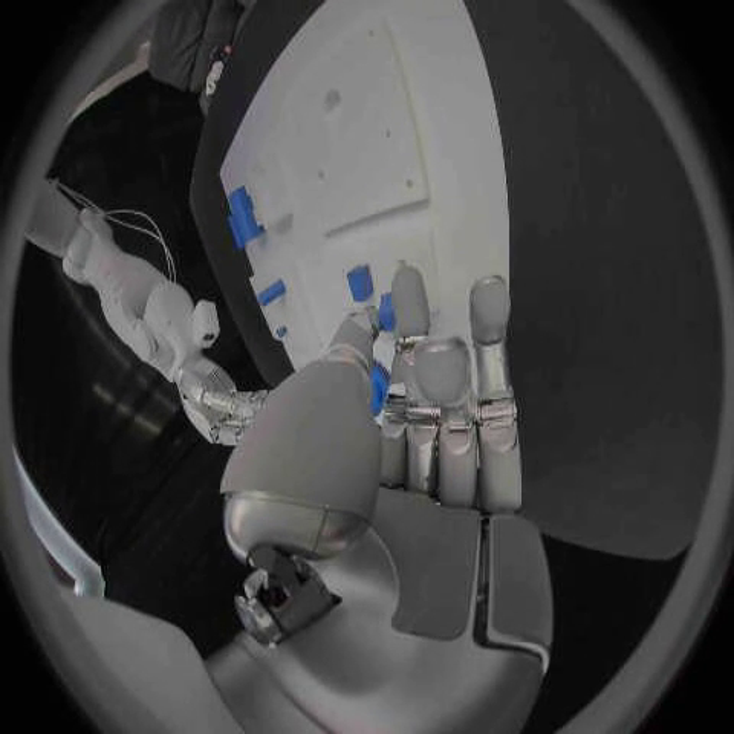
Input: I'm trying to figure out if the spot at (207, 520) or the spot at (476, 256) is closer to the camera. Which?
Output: The spot at (476, 256)
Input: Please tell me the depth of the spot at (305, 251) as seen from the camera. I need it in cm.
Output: 21.3cm
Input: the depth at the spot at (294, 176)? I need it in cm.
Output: 16.4cm
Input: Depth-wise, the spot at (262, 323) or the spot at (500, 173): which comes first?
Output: The spot at (500, 173)
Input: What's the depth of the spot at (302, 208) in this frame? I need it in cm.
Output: 18.3cm
